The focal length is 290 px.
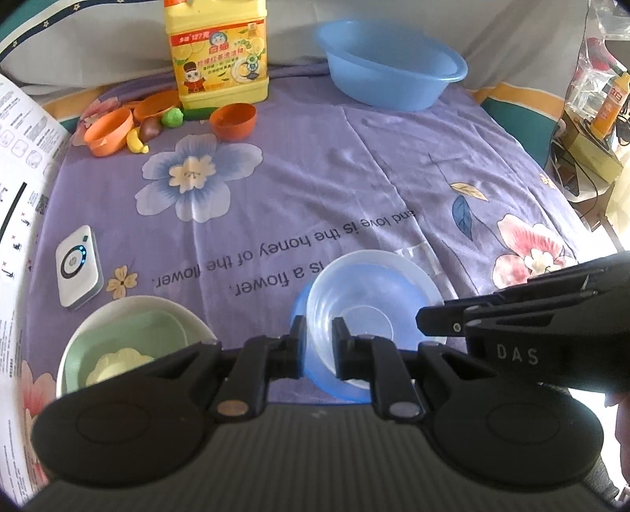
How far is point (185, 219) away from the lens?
0.30 meters

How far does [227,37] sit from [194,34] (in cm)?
4.9

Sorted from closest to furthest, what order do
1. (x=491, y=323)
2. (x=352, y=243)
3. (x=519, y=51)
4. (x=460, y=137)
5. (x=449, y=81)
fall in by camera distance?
(x=491, y=323)
(x=352, y=243)
(x=449, y=81)
(x=460, y=137)
(x=519, y=51)

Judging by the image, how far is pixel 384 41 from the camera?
48.3 cm

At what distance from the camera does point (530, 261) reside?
28.7 centimetres

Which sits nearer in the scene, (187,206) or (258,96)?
(187,206)

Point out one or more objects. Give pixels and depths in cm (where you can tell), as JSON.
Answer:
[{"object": "clear plastic bowl", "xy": [366, 299]}, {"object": "large blue basin", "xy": [390, 66]}, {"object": "blue bowl", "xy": [310, 374]}, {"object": "yellow detergent jug", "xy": [217, 59], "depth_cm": 34.2}]

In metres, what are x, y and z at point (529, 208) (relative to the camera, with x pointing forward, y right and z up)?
(0.336, 0.304, 0.064)

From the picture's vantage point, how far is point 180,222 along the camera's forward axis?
0.964ft

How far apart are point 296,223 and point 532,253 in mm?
292

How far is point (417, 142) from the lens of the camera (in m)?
0.39

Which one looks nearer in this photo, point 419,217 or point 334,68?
point 419,217

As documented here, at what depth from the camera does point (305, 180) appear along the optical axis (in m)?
0.33

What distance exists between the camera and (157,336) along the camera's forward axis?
0.21 metres

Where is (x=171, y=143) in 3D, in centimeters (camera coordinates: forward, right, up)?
(37.0, -21.4, 16.1)

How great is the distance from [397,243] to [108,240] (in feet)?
1.06

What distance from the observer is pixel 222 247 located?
278 millimetres

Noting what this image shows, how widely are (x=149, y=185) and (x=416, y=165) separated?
0.35 m
